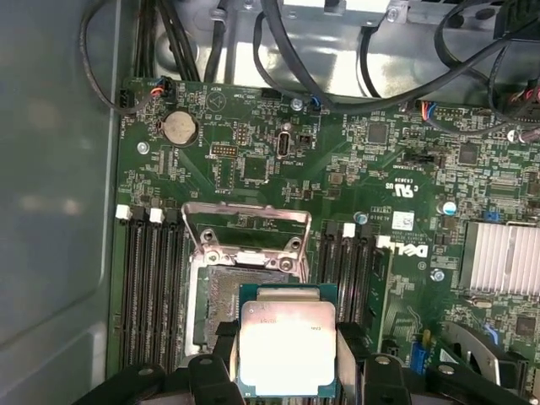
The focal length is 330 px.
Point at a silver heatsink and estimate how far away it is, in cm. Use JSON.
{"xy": [501, 256], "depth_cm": 20.1}
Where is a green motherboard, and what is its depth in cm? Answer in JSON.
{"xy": [381, 172], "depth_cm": 21.1}
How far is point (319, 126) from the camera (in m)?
0.210
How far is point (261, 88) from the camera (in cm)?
20.8
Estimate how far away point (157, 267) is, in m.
0.218
